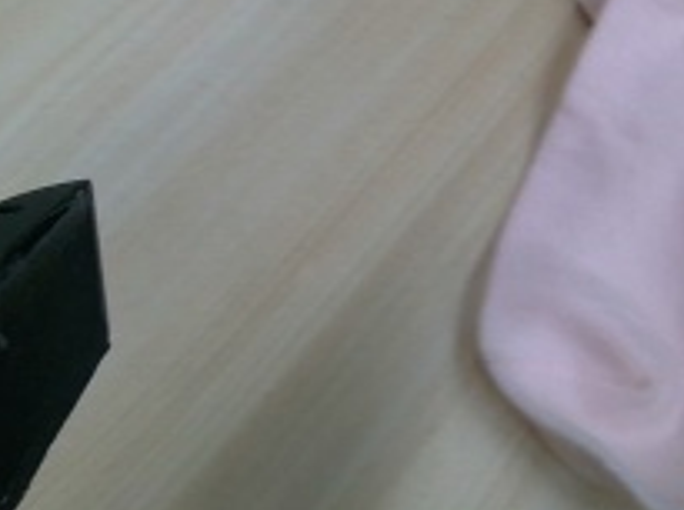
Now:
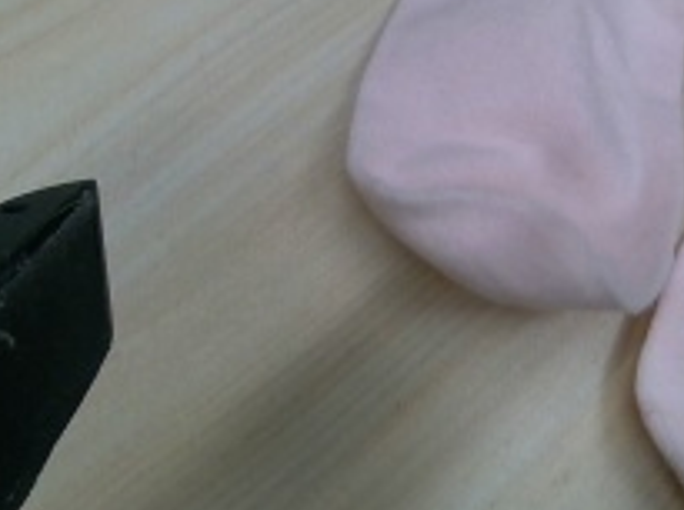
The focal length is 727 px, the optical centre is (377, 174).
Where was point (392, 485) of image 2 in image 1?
[270, 468]
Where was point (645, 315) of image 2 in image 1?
[486, 275]
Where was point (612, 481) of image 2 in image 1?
[472, 429]
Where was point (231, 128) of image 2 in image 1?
[78, 167]
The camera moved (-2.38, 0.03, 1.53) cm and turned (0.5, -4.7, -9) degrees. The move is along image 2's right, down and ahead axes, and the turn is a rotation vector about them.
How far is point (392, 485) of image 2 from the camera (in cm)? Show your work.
Same point in image 1: (270, 468)
Lens distortion: small
With the camera's turn undone = (270, 468) rotated by (-0.5, 4.7, 9) degrees = (285, 456)
Shift in x = 285 - 392 = -107 px
Pixels from centre = 285 - 377 = -92 px
Depth = (focal length * move right - pixels from centre * move ahead) / shift = (727 * (-2.38) - (-92) * 1.53) / (-107) = (-1730.26 - (-140.76)) / (-107) = -1589.5 / (-107) = 14.9 cm
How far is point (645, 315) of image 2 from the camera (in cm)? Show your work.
Same point in image 1: (486, 275)
Lens distortion: small
With the camera's turn undone = (486, 275) rotated by (-0.5, 4.7, 9) degrees = (530, 304)
Shift in x = 530 - 645 = -115 px
Pixels from centre = 530 - 377 = 153 px
Depth = (focal length * move right - pixels from centre * move ahead) / shift = (727 * (-2.38) - 153 * 1.53) / (-115) = (-1730.26 - 234.09) / (-115) = -1964.35 / (-115) = 17.1 cm
